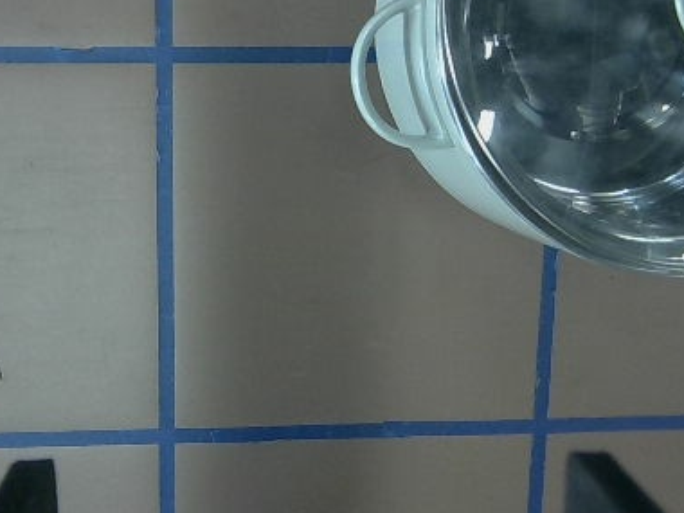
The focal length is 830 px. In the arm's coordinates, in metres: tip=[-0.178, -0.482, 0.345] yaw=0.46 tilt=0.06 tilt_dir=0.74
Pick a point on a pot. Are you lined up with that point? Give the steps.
Pot: pixel (587, 33)
Going straight down, the gripper lands at: (232, 214)
Error right in the image ~ 0.196 m
Error up in the image ~ 0.104 m
Image right, in the arm's axes = (cos(yaw), sin(yaw)) = (cos(0.46), sin(0.46)) = (0.896, 0.444)
Image up, in the arm's axes = (-sin(yaw), cos(yaw)) = (-0.444, 0.896)
Move = error right * image right + error up * image up = 0.196 * (0.896, 0.444) + 0.104 * (-0.444, 0.896) = (0.129, 0.180) m
Target = tip + move = (-0.178, -0.482) + (0.129, 0.180) = (-0.049, -0.302) m
Distance to move = sqrt(0.129**2 + 0.180**2) = 0.221 m
Lined up (within 0.02 m)? 0.221 >= 0.02, so no
